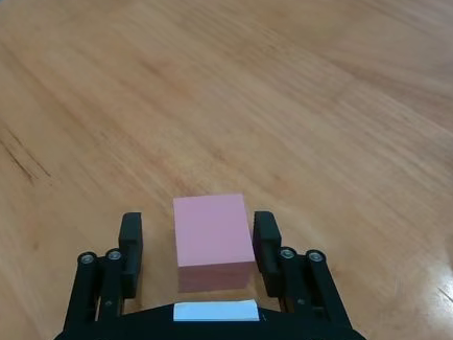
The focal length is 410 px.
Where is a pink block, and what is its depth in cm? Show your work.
Location: (215, 253)
Opposite edges: (211, 196), (217, 289)
Apparent span = √((217 − 211)² + (289 − 196)²) = 93 px
Physical span ≈ 3.9 cm
Depth = focal length × physical span / apparent span = 410 × 3.9 / 93 = 17.2 cm
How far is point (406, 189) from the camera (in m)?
0.208
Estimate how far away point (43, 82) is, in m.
0.267
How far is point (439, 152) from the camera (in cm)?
22.3
